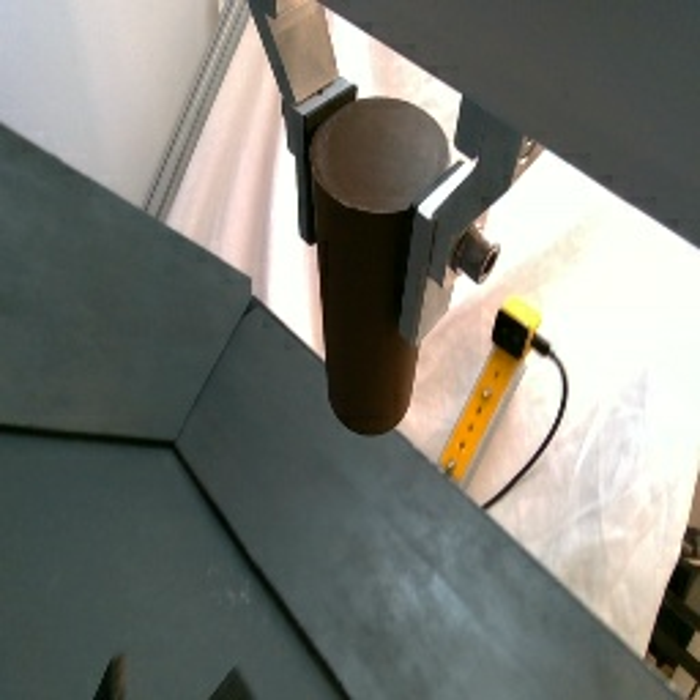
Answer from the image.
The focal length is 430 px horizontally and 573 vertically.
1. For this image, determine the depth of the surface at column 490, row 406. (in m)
It's 0.525 m away.
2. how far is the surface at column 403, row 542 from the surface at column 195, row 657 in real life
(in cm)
It comes to 21.2 cm.
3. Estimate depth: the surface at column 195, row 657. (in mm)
305 mm, roughly.
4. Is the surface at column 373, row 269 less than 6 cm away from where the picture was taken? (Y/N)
N.
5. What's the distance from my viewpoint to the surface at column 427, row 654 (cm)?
The camera is 37.3 cm from the surface at column 427, row 654.
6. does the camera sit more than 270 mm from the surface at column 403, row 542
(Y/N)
Y.
